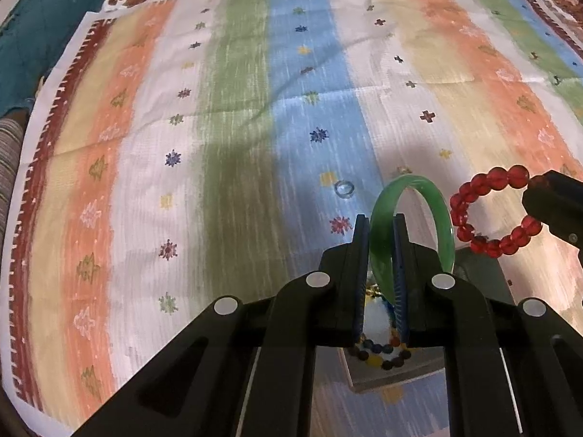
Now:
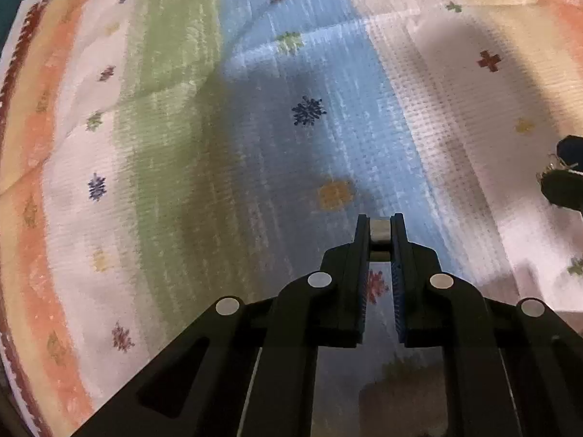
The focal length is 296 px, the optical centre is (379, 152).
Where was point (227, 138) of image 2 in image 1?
[271, 143]
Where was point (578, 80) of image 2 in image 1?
[495, 129]
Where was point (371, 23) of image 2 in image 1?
[360, 91]
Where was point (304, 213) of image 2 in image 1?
[311, 184]
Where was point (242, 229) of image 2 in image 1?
[274, 189]
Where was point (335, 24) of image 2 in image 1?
[339, 90]
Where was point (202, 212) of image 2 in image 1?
[251, 178]
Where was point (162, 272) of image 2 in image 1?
[216, 208]
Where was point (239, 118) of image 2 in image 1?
[279, 133]
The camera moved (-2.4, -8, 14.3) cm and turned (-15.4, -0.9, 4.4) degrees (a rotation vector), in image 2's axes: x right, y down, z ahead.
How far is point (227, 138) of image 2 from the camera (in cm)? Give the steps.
Same point in image 1: (271, 143)
Lens distortion: too large to triangulate
Estimated depth: about 18.0 cm
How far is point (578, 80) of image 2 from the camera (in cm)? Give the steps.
Same point in image 1: (495, 129)
Lens distortion: too large to triangulate
Estimated depth: about 22.7 cm
